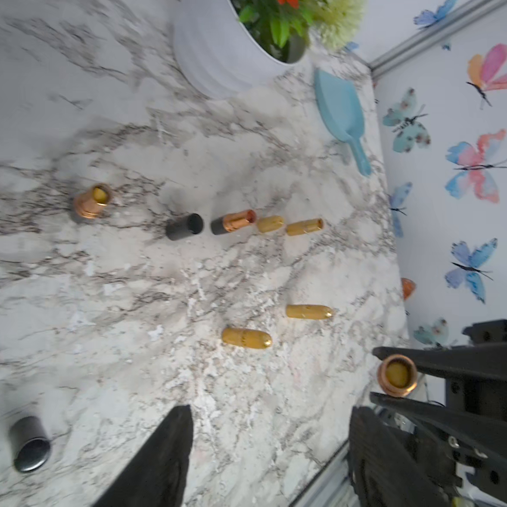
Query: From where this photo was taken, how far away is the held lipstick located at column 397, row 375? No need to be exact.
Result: 0.16 metres.
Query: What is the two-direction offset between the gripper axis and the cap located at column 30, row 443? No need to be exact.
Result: Left 0.16 metres and down 0.10 metres.
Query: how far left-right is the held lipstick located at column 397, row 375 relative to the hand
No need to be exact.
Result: Right 0.07 metres.
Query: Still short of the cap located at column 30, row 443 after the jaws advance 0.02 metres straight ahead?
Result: Yes.
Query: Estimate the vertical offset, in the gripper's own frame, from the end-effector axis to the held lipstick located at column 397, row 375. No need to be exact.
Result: Down 0.04 metres.
